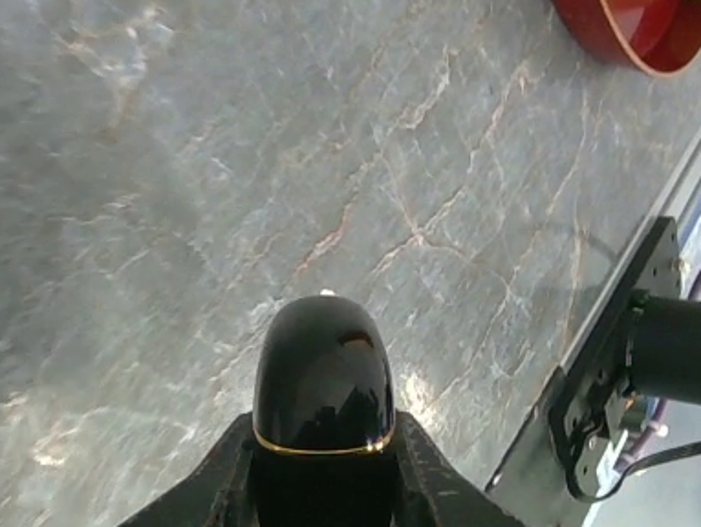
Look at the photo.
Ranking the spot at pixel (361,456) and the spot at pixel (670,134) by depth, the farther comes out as the spot at pixel (670,134).
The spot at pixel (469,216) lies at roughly 30.6 centimetres from the camera.
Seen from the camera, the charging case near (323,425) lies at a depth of 10.8 centimetres.
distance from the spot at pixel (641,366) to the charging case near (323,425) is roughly 36.6 centimetres
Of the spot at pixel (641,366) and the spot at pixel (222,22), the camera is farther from the spot at pixel (641,366).
